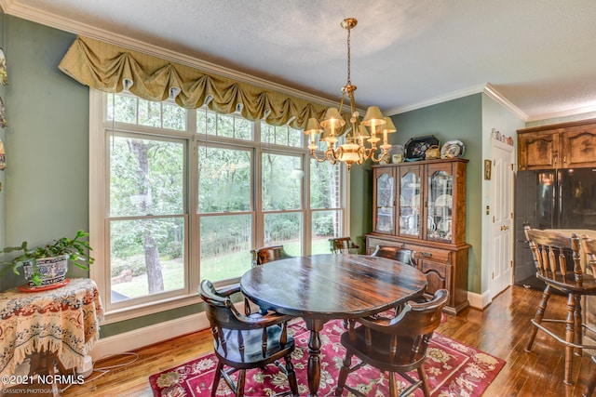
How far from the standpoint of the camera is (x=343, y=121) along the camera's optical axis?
188 cm

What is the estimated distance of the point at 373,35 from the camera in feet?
7.06

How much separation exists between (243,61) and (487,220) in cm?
345

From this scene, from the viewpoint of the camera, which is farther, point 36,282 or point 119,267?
point 119,267

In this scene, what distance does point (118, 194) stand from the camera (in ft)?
7.67

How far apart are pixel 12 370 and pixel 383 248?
2883mm

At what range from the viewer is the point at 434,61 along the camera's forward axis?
2596 mm

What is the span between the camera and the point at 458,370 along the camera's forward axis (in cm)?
208

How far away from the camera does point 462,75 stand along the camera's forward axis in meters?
2.91

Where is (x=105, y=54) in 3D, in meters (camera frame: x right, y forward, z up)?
(-1.58, 2.15, 1.19)

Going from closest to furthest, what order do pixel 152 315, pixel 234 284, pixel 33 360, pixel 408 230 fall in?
1. pixel 33 360
2. pixel 152 315
3. pixel 234 284
4. pixel 408 230

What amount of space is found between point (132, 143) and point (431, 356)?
10.7ft

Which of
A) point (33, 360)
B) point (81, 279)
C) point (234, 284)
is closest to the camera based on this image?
point (33, 360)

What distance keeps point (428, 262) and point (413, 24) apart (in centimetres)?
257

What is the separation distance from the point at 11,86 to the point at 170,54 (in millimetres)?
1175

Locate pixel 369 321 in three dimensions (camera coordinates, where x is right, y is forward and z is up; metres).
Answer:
(0.40, 1.48, -0.69)

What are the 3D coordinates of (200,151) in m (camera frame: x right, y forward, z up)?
(-1.03, 2.76, 0.50)

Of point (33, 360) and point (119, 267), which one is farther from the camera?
point (119, 267)

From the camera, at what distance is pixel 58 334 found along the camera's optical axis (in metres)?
1.64

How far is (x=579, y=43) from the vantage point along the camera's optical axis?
2.25m

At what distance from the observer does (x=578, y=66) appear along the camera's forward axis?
267 centimetres

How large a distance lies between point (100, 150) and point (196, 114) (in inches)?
36.8

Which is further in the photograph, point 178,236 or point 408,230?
point 408,230
